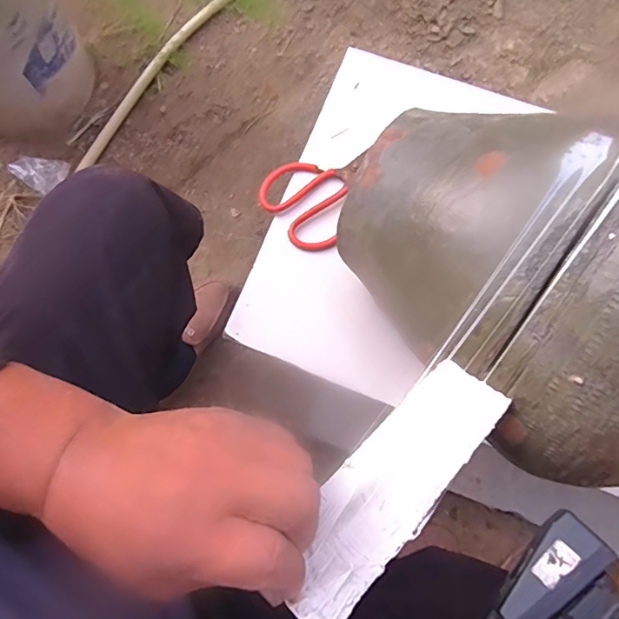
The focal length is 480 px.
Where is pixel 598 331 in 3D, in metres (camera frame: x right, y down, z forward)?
(0.148, 0.011, 0.256)

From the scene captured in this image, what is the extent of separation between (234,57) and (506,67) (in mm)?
543

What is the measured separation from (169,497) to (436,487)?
0.145 meters

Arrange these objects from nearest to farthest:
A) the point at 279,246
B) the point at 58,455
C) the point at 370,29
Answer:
the point at 58,455, the point at 279,246, the point at 370,29

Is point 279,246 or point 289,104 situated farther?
point 289,104

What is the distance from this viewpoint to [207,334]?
0.790m

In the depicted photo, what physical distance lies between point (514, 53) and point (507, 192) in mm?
854

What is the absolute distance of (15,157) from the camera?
88.2cm

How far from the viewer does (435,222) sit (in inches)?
12.46

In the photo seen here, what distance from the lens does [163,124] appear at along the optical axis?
92.0cm

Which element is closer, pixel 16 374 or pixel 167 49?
pixel 16 374

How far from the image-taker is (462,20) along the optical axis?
3.220 feet

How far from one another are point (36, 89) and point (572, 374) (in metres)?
0.916

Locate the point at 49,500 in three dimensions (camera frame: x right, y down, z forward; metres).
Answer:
(-0.119, 0.087, 0.218)

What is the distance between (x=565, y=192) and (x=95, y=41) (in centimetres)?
102.0

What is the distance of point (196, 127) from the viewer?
0.925m

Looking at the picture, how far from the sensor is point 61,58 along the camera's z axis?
80.8cm

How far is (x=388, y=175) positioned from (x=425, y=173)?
1.13 inches

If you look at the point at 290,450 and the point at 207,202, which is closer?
the point at 290,450

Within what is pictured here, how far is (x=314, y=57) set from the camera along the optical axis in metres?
0.966

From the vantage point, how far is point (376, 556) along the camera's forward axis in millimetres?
249

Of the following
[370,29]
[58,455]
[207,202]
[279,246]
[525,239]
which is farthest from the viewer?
[370,29]

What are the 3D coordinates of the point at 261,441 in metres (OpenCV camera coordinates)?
(-0.023, 0.061, 0.227)
